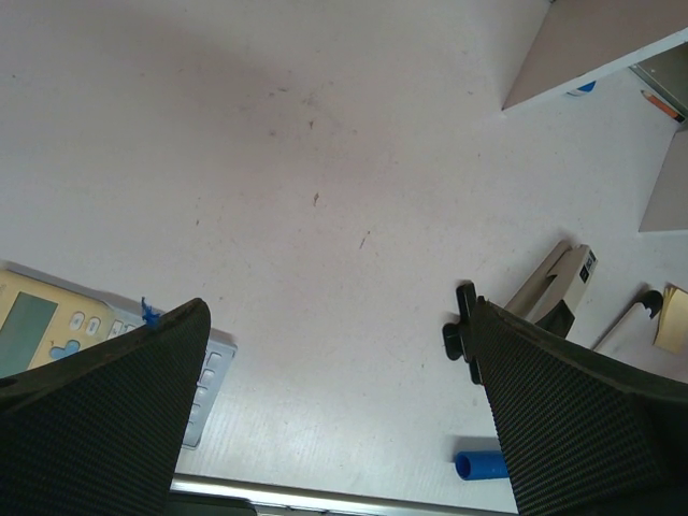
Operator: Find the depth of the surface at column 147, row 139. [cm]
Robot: 30.8
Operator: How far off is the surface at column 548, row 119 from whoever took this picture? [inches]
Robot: 18.0
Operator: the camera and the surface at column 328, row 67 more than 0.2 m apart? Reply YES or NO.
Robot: YES.
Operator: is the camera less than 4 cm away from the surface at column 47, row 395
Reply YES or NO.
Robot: NO.
